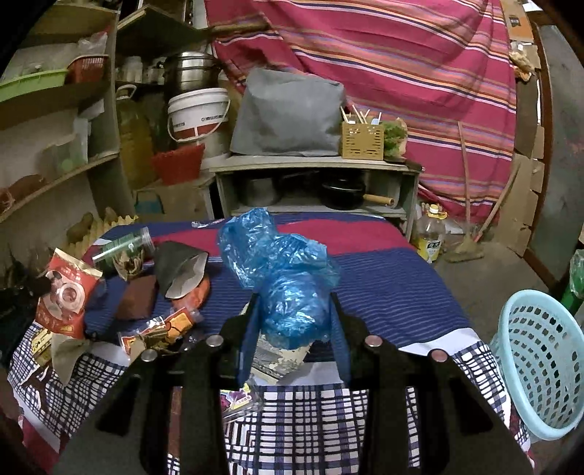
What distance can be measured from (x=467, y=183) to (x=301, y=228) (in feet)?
4.10

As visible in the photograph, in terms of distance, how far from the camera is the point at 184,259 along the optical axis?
271 millimetres

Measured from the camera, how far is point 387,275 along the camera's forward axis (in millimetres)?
285

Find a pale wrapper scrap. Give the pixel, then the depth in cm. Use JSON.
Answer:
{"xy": [281, 356], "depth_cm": 17.8}

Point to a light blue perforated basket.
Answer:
(540,365)

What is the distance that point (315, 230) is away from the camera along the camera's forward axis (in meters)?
0.39

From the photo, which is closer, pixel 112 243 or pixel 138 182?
pixel 112 243

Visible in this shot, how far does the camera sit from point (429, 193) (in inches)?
43.48

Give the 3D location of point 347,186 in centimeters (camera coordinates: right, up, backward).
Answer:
(20.3, 20.1, -80.3)

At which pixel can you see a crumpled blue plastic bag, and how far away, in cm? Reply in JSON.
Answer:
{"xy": [281, 270], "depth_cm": 13.1}

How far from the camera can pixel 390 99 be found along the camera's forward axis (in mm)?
888

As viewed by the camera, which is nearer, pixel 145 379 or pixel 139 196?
pixel 145 379

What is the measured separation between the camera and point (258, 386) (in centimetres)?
17.1

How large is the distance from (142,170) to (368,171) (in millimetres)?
978

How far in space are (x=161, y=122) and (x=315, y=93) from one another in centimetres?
76.2

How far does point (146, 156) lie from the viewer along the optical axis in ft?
2.63

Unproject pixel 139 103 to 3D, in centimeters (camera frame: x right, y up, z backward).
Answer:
(-70.0, 62.3, -70.4)

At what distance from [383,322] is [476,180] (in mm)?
1387

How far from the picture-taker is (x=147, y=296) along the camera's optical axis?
26.3 cm

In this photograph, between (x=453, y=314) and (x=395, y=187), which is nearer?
(x=453, y=314)
